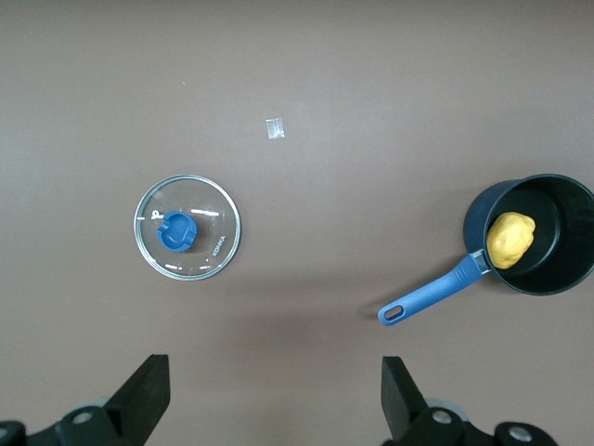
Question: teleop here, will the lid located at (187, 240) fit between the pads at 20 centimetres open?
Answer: Yep.

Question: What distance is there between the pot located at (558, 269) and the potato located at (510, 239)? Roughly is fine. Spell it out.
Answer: Ten centimetres.

